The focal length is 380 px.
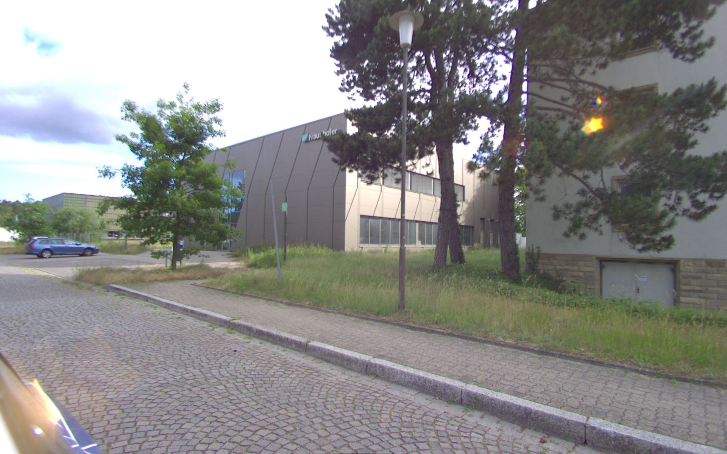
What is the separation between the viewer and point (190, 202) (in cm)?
1446

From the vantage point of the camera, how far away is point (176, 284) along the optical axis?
1194 cm

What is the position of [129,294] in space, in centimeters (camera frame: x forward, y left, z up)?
(1032, 623, -184)

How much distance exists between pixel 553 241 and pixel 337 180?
1441 cm

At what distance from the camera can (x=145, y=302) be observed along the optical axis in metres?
9.42

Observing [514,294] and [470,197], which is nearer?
[514,294]

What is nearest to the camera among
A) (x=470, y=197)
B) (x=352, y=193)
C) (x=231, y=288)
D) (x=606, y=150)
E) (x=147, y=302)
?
(x=606, y=150)

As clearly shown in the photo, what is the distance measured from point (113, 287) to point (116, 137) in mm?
6511

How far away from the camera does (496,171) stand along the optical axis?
8.80m

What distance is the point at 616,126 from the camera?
10.0 metres

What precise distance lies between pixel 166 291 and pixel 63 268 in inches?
580

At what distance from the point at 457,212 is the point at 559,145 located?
8.13 m

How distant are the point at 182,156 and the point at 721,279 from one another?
20570 mm

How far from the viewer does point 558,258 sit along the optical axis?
16.8 m

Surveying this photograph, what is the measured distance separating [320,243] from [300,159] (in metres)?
8.07

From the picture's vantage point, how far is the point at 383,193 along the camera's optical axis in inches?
1135

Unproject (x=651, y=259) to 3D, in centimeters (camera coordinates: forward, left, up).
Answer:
(1468, -1142, -127)

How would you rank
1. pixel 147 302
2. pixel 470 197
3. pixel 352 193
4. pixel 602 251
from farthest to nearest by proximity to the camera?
pixel 470 197
pixel 352 193
pixel 602 251
pixel 147 302

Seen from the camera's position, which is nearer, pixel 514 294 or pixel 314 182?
pixel 514 294

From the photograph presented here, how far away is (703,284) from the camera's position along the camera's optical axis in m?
13.6

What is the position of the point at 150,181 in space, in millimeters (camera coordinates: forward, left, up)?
(13299, 7316, 1512)

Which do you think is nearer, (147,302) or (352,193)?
(147,302)

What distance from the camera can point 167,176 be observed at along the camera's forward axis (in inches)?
527
